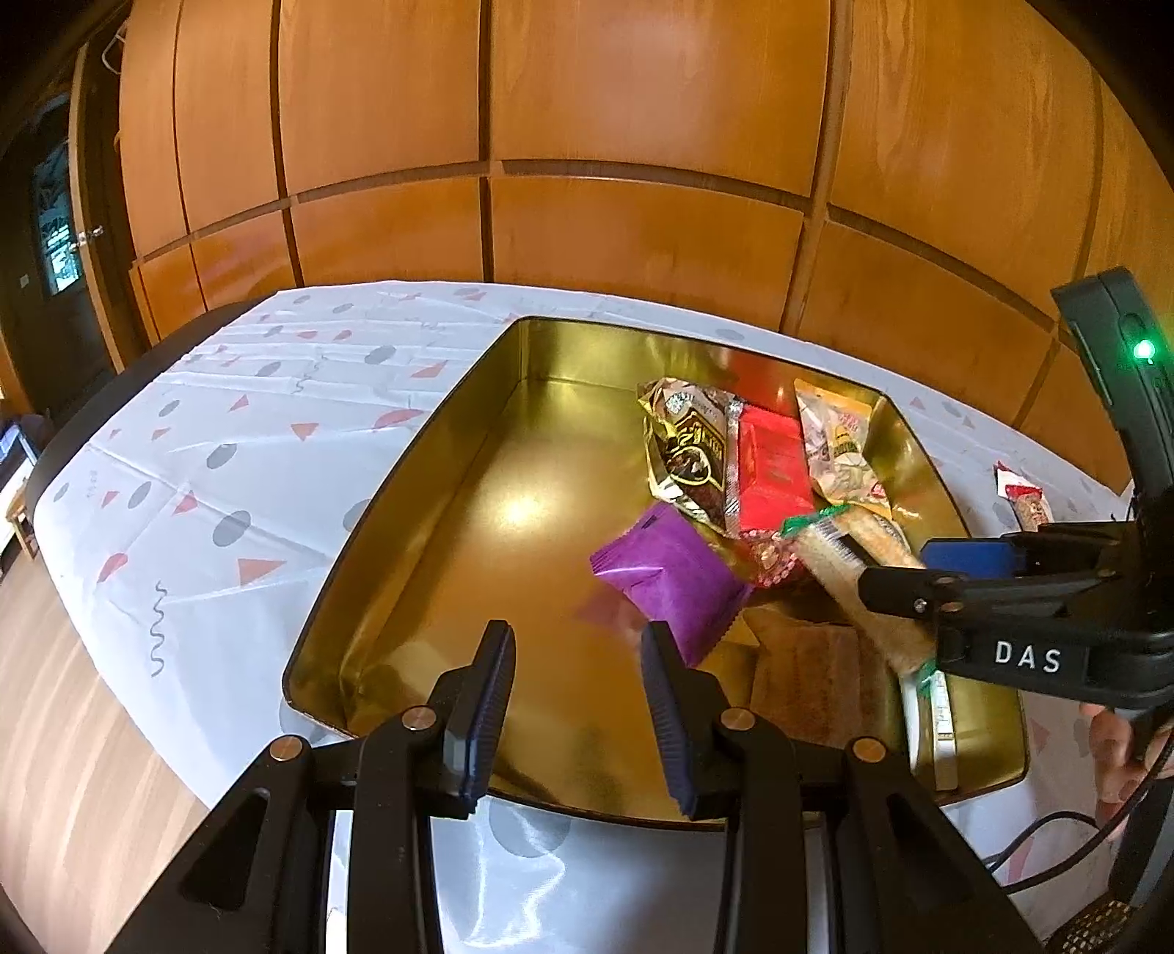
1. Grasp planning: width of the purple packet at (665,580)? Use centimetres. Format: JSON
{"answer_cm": 4}
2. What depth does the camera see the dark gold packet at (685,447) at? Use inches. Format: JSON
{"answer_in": 9}
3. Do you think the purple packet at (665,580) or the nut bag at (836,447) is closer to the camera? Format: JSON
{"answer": "purple packet"}
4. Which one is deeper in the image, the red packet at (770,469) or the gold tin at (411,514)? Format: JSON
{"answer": "red packet"}
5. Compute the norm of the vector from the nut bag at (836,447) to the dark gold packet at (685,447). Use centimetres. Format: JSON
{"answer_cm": 11}
